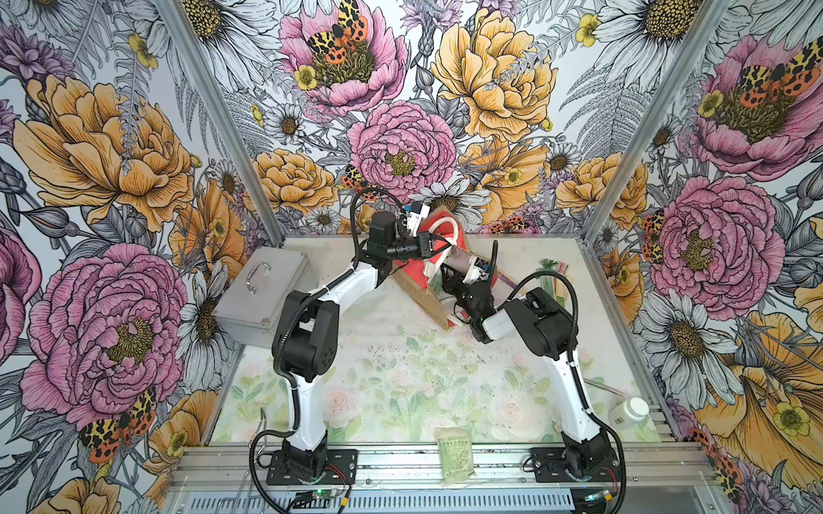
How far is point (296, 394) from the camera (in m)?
0.576
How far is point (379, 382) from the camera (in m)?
0.882
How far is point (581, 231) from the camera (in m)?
1.278
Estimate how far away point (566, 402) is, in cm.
64.6
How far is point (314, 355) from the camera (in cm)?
53.6
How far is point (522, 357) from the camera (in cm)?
92.7
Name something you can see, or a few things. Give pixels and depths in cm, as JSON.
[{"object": "grey metal box with handle", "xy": [276, 274], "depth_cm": 92.4}]
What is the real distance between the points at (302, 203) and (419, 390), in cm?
75.5
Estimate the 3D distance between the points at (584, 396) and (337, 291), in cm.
52.5
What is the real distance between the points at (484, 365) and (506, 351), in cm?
7.8
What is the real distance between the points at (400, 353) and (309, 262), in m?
0.387
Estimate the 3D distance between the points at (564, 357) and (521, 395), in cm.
28.4
